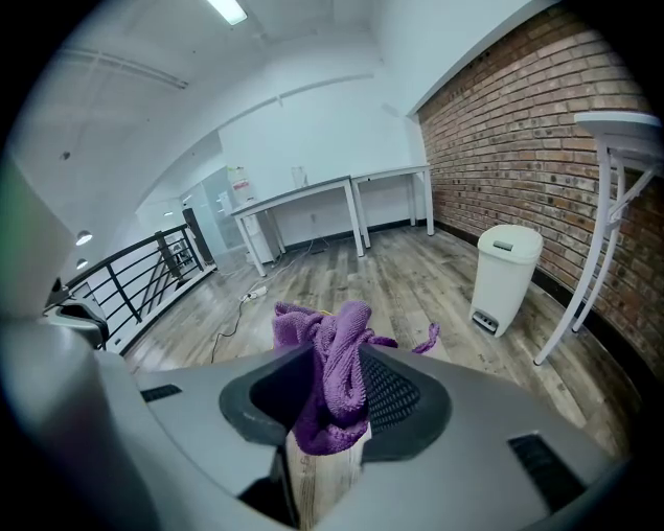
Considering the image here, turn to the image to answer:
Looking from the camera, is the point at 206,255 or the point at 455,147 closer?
the point at 455,147

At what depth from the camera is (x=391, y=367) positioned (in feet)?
0.226

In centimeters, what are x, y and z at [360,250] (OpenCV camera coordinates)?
(27.2, -14.6, 150.4)

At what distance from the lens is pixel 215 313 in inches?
49.23

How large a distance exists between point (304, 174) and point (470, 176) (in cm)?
151.5

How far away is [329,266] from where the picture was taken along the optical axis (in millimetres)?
1515

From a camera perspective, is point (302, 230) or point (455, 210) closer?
point (455, 210)

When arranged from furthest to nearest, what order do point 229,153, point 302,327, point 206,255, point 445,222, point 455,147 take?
point 206,255
point 229,153
point 445,222
point 455,147
point 302,327

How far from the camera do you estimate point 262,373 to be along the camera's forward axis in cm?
6.2

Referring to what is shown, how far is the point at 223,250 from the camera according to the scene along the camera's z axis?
2796mm

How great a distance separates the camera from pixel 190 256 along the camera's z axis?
2430mm

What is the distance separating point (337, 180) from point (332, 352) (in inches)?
53.76

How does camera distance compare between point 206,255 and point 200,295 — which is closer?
point 200,295

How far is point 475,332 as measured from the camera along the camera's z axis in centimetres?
50.1

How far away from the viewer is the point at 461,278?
0.828 meters

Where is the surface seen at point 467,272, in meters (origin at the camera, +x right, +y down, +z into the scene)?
(0.905, 0.042, 0.856)

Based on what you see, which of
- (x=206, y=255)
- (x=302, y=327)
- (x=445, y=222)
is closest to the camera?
(x=302, y=327)

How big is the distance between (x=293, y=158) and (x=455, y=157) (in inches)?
70.23

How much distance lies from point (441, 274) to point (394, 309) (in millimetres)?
462

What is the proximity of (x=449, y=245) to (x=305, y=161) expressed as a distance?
6.106ft

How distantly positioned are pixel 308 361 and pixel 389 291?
93.8cm

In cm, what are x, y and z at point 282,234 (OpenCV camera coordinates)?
(-73.4, -46.1, 229.5)

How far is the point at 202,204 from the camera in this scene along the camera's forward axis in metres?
2.423
